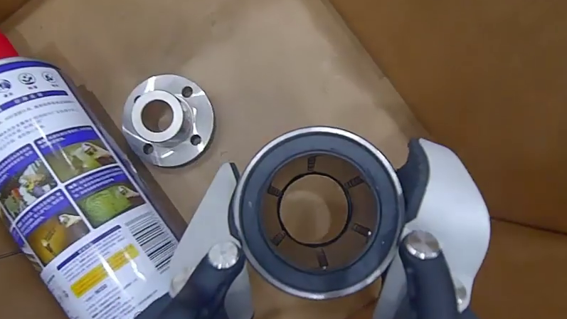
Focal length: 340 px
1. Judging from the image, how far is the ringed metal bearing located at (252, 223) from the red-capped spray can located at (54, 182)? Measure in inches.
Around 4.3 in.
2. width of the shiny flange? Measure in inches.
Around 2.2 in.
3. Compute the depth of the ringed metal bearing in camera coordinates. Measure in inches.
Around 3.9 in.
